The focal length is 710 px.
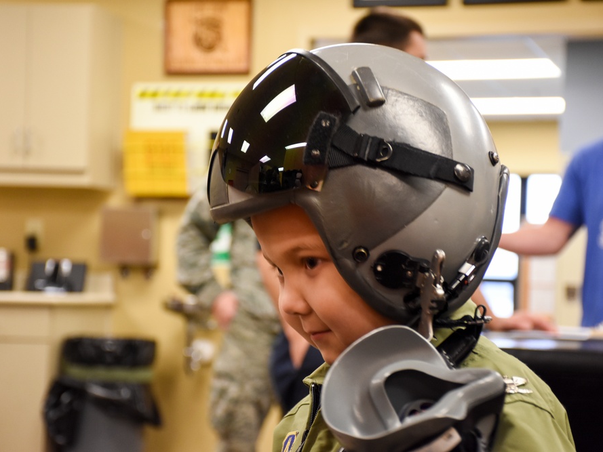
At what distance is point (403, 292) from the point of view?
708 millimetres

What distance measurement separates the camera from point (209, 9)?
4267 millimetres

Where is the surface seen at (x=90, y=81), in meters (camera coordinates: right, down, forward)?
(-1.23, -0.84, 4.13)

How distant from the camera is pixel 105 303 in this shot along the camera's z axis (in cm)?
415

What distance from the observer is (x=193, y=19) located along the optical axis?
430 centimetres

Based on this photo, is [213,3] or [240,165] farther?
[213,3]

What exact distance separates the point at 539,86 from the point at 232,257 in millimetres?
5902

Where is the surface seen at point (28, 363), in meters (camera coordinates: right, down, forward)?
(-1.48, 0.74, 3.82)

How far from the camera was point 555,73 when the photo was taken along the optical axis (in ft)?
23.2

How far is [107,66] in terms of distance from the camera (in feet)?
14.0

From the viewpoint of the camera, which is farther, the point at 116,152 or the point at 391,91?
the point at 116,152

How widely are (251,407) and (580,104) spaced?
3.97m

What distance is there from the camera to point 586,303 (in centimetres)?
217

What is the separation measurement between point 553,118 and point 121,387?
24.0ft

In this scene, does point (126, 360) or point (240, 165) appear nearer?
point (240, 165)

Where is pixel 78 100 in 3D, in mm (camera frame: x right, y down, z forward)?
(-1305, -734, 4136)

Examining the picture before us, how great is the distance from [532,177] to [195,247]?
25.1 feet

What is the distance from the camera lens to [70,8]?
4120mm

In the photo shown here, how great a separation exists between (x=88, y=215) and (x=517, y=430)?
4.10m

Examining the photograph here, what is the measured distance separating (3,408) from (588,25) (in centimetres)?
379

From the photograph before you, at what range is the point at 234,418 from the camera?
272 centimetres
